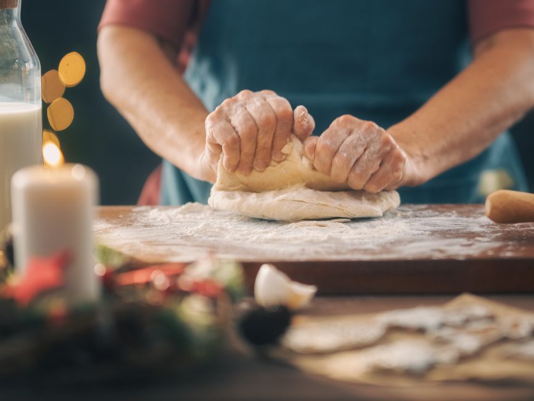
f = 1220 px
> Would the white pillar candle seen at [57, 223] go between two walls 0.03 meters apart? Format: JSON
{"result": false}
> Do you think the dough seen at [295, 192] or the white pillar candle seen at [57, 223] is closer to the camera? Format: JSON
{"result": "white pillar candle"}
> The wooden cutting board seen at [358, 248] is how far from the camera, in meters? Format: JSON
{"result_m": 1.168}
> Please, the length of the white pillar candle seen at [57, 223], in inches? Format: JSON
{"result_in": 4.8}
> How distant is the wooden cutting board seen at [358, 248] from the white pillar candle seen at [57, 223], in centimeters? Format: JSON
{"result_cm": 32.5}
